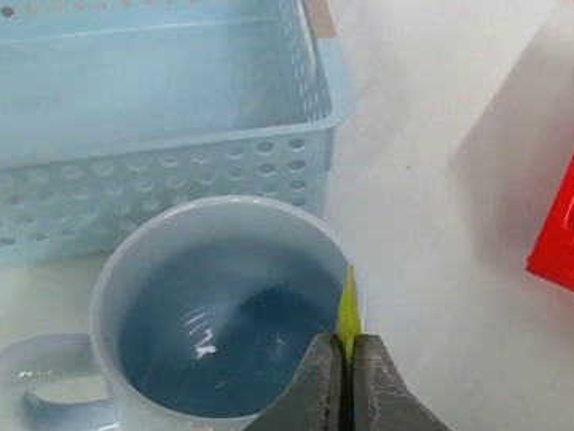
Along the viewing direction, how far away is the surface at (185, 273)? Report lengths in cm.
27.3 centimeters
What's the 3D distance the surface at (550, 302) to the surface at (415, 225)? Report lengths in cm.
8.7 centimeters
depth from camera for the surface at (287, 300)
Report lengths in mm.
288 millimeters
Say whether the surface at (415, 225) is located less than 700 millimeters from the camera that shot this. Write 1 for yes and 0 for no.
1
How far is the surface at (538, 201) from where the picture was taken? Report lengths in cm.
40.0 centimeters
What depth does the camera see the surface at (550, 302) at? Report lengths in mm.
355 millimeters
